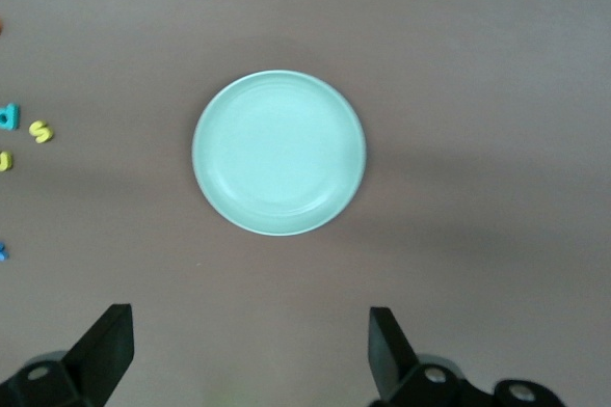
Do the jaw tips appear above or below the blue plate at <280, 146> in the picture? below
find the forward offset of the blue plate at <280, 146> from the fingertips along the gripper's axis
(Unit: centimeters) about 33 cm
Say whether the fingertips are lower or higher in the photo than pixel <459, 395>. higher
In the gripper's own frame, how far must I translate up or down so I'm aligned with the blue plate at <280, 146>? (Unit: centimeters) up by 5 cm
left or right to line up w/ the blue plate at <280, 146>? right
